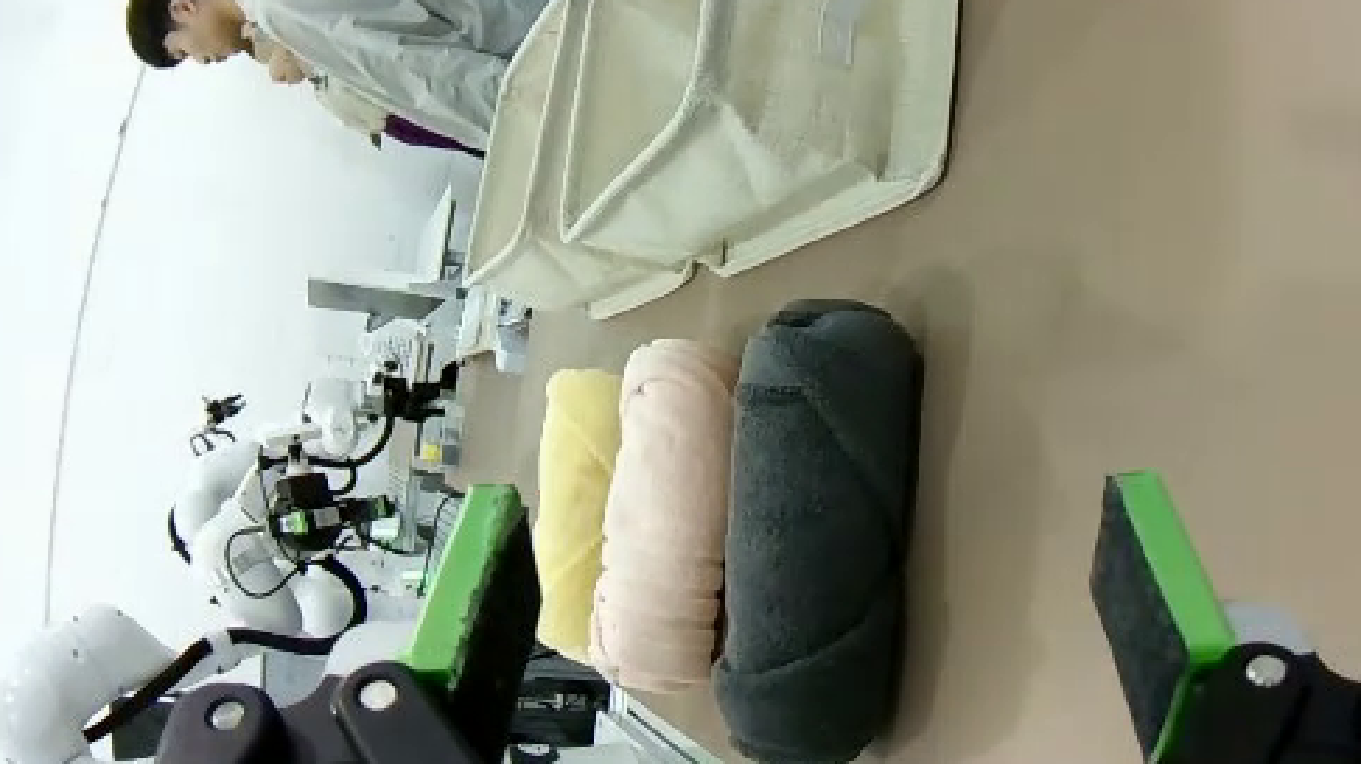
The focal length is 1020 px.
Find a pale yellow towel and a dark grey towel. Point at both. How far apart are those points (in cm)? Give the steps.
Pale yellow towel: at (581, 443), depth ~ 73.8 cm
Dark grey towel: at (827, 382), depth ~ 42.0 cm
Difference across the image ~ 20.9 cm
Depth difference = 73.8 - 42.0 = 31.8 cm
Distance = sqrt(difference across the image**2 + depth difference**2) = sqrt(20.9**2 + 31.8**2) = 38.1 cm
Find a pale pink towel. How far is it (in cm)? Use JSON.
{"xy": [653, 619], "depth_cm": 55.7}
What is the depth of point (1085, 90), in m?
0.408
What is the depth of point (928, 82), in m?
0.487
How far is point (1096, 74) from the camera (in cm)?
40.3
